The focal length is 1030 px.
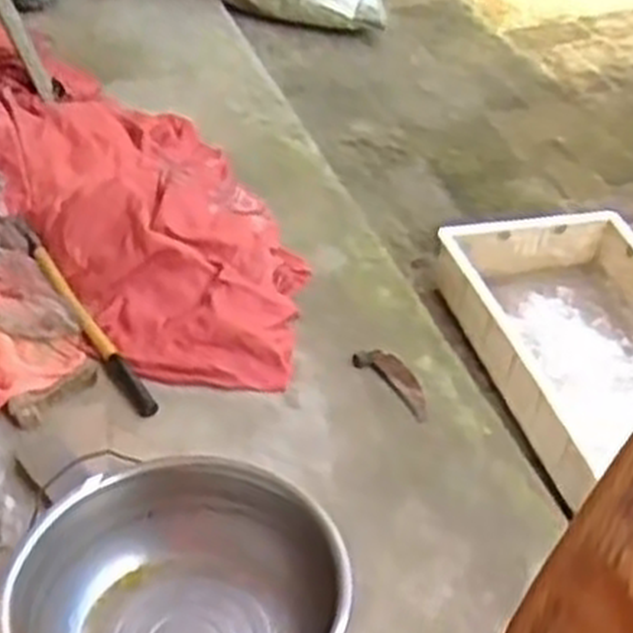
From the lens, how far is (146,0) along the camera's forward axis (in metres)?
2.480

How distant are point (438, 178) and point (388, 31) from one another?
1.705 ft

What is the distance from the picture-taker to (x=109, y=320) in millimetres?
1758

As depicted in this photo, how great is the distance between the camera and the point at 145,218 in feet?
5.989

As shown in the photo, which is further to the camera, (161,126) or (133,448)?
(161,126)

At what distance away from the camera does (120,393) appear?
1.633 m

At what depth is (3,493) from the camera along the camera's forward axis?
4.835 ft

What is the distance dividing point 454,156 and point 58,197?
0.878 metres

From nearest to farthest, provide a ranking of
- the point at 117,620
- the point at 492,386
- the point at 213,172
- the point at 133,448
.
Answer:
1. the point at 117,620
2. the point at 133,448
3. the point at 492,386
4. the point at 213,172

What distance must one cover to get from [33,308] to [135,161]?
0.406m

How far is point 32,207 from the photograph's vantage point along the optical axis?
6.119 ft

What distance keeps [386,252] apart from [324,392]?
39.7 centimetres

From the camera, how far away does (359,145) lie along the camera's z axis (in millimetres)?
2254

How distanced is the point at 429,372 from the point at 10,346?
69.2 centimetres

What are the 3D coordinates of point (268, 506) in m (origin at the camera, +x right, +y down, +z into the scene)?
(-0.050, 0.198, 1.070)

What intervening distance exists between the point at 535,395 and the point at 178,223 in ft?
2.276

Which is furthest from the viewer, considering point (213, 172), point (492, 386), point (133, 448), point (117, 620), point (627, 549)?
point (213, 172)

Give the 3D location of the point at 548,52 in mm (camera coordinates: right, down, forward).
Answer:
(574, -653, 2594)

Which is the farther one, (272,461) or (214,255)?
(214,255)

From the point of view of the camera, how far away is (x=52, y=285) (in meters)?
1.787

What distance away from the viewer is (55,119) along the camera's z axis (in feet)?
6.744

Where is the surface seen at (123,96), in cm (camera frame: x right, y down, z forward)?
(-45.4, -51.8, 242.3)

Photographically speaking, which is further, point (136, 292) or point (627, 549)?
point (136, 292)
